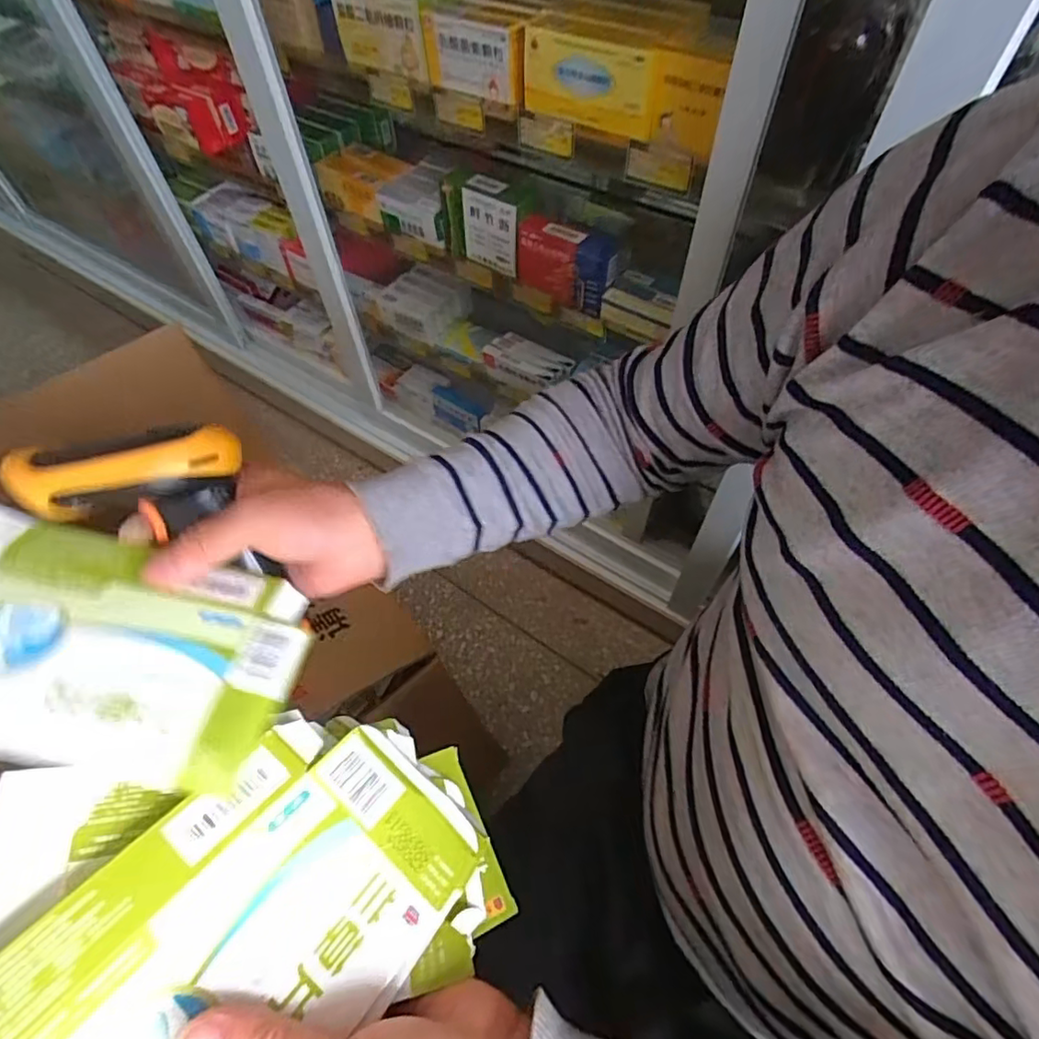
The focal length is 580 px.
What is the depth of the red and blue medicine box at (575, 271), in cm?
76.9
